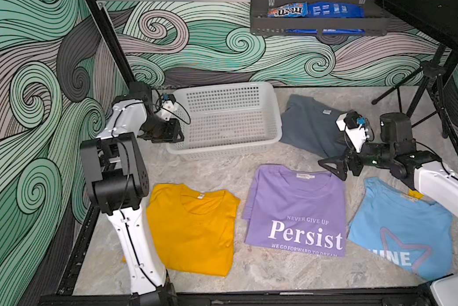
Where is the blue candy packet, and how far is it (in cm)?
(328, 9), 93.6 cm
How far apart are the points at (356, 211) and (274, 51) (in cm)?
60.9
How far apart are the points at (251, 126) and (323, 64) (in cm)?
36.4
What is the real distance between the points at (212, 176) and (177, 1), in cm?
55.9
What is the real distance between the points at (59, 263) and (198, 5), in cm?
83.0
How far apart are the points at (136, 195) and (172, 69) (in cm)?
69.8
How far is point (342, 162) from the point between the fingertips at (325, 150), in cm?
10.6
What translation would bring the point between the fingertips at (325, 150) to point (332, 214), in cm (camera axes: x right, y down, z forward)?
2.8, 18.7, 5.6
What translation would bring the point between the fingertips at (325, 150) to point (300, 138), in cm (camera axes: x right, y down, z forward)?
-5.0, -1.5, 20.3
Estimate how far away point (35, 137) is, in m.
0.761
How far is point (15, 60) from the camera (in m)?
0.703
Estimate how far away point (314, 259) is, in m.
0.834
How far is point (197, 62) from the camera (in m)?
1.217
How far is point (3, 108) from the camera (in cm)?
66.9
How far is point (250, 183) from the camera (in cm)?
97.7
